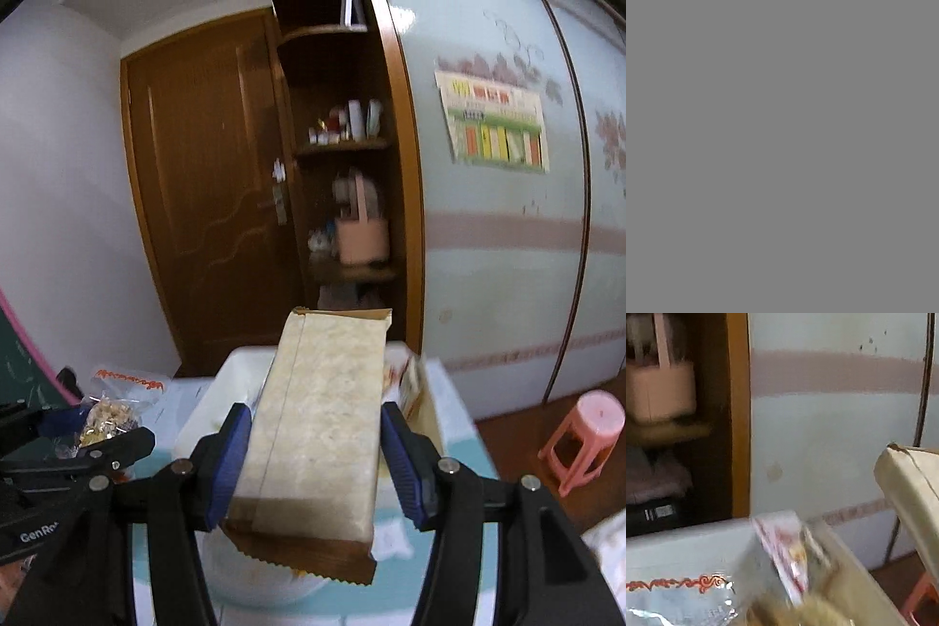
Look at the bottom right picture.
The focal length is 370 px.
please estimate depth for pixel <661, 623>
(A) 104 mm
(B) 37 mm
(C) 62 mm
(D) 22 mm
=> A
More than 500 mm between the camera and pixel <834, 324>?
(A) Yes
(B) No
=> A
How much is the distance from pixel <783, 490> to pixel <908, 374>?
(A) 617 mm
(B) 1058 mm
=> A
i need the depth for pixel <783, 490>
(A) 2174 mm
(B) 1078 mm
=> B
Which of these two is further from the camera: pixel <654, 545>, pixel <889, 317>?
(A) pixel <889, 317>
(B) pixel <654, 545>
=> A
